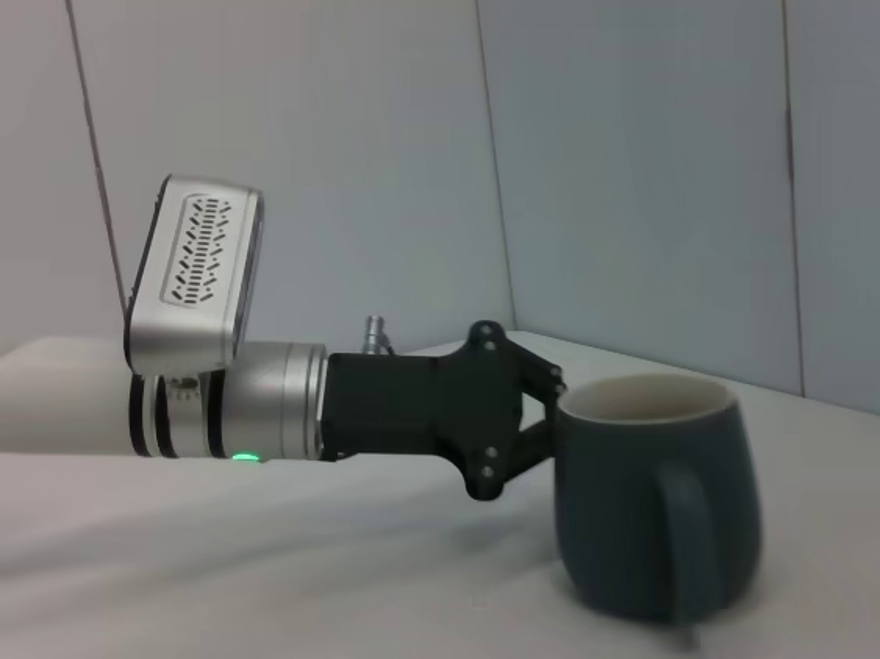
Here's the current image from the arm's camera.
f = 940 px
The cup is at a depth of 38.7 cm.
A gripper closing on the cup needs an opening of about 8.8 cm.
